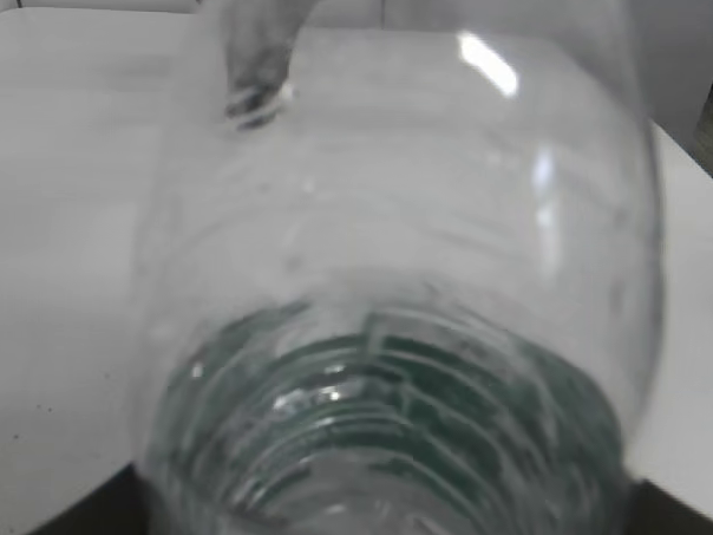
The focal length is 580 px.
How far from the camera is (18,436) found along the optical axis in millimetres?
183

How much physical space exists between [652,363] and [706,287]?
0.06 meters

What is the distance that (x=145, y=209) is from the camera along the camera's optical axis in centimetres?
28.9

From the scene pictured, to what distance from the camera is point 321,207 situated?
0.29m

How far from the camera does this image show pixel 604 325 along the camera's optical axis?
231 millimetres

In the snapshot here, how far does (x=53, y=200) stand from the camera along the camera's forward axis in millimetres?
293

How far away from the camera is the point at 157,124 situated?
14.55 inches

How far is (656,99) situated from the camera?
0.62 meters

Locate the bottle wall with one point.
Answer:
[404,286]

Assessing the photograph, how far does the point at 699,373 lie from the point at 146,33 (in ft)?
1.66

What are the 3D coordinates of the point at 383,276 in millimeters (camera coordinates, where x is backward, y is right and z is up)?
(-245, 11, -4)

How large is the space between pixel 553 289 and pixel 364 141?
0.511ft

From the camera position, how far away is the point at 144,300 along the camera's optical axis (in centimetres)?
23.4

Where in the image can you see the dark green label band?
(416, 403)

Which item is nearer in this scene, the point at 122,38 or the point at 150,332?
the point at 150,332

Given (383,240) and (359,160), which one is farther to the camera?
(359,160)

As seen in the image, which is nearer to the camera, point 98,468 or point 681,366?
point 98,468

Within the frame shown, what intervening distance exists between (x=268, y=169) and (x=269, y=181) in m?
0.01

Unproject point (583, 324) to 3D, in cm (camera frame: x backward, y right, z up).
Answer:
(-23.1, 9.0, -2.2)
